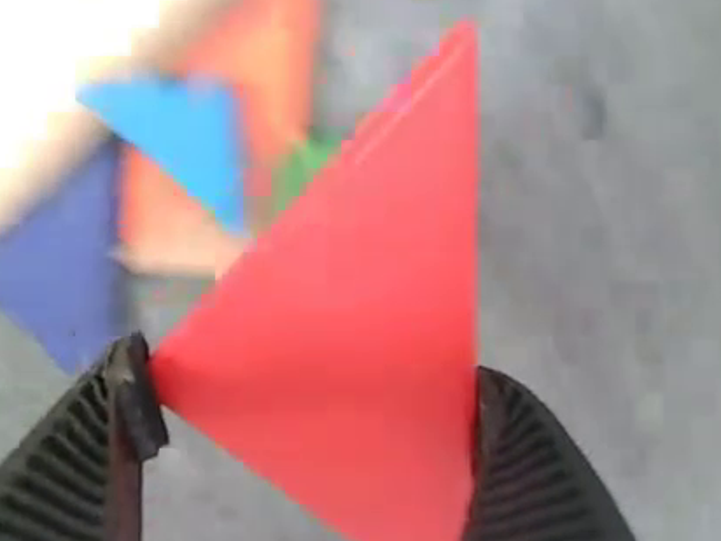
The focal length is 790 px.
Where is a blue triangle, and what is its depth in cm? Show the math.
Position in the image: (177, 130)
Endpoints: (158, 165), (224, 87)
Apparent span = √((224 - 158)² + (165 - 87)²) = 102 px
Physical span ≈ 2.3 cm
Distance from the camera = focal length × physical span / apparent span = 790 × 2.3 / 102 = 17.8 cm
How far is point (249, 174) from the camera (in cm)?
19.2
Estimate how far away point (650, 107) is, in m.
0.203
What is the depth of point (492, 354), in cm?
22.3
